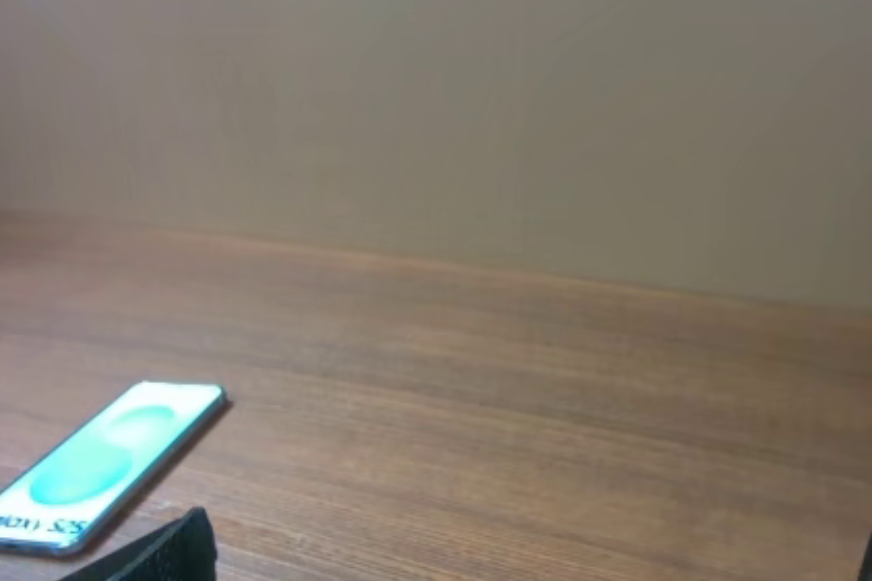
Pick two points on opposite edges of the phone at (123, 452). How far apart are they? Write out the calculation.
Real size ≈ 14.3 cm
Edges: (5, 549), (207, 385)
Apparent size = √((207 - 5)² + (549 - 385)²) = 260 px
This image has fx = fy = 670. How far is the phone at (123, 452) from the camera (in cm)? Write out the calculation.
Depth = focal length · real size / apparent size = 670 · 14.3 / 260 = 36.9 cm
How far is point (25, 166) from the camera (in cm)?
78.2
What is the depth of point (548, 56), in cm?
56.7
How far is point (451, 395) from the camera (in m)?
0.459
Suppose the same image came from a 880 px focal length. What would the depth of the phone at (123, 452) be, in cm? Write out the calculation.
Depth = focal length · real size / apparent size = 880 · 14.3 / 260 = 48.4 cm
